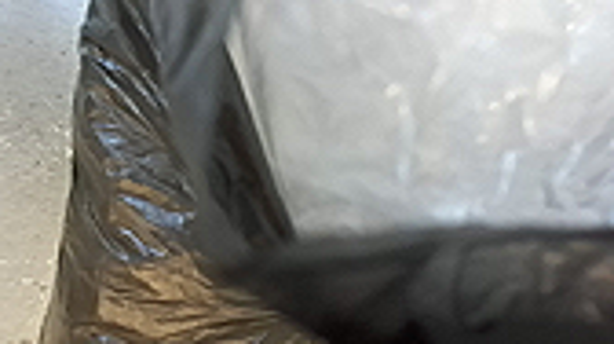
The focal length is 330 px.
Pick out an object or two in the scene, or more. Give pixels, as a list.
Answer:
- trash bag (133, 173)

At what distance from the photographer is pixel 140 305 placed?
0.460 feet

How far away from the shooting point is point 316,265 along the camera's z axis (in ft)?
0.48
